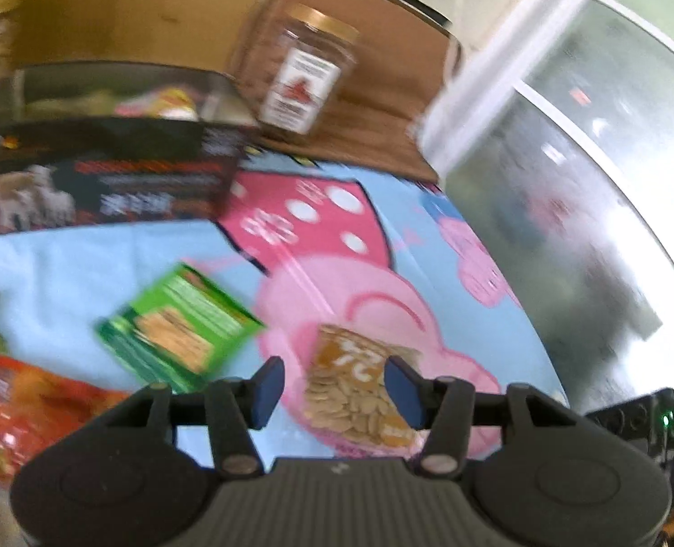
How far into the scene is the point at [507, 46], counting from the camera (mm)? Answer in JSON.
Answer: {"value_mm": 454}
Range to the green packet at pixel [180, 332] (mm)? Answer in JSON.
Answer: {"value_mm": 158}
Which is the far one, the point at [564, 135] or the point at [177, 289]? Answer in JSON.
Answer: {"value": "point at [564, 135]"}
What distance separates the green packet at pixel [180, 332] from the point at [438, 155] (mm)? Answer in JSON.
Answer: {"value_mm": 592}
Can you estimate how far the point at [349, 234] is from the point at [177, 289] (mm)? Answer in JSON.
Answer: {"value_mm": 181}
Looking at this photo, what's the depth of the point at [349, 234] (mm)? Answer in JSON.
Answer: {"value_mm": 318}
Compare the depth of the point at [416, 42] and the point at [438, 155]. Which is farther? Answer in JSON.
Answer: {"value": "point at [438, 155]"}
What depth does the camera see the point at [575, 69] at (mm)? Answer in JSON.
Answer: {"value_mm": 384}
